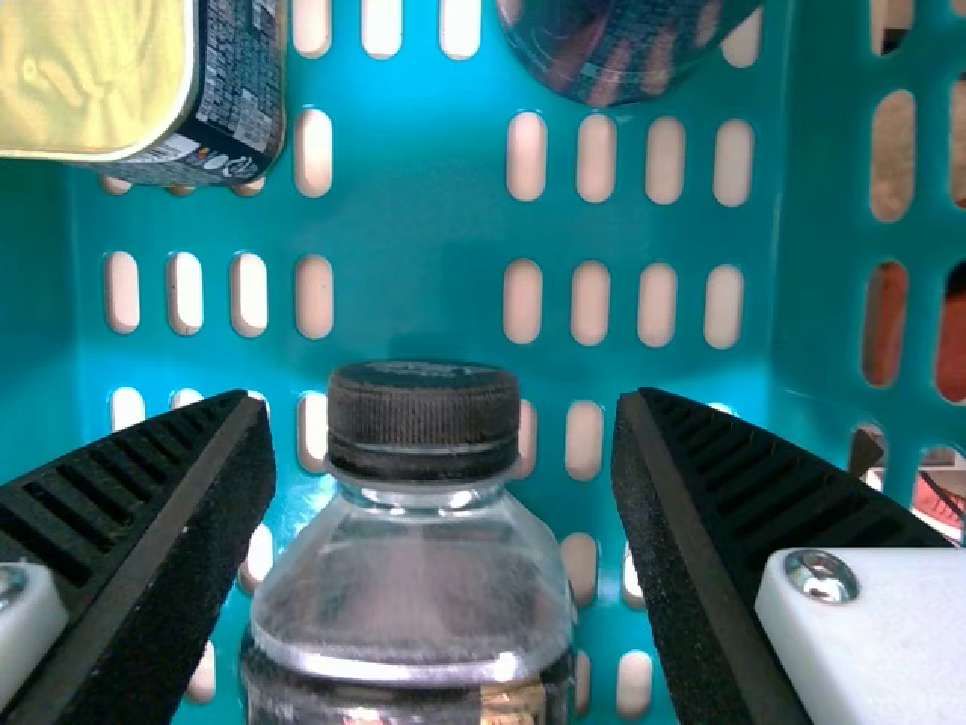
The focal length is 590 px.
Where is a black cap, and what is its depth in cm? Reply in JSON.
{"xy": [408, 419], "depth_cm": 10.6}
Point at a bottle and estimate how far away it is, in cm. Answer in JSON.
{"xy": [417, 604], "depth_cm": 10.4}
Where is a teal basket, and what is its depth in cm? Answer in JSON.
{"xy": [417, 227], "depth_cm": 15.9}
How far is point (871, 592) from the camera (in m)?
0.06
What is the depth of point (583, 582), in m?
0.17
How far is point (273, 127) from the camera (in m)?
0.14
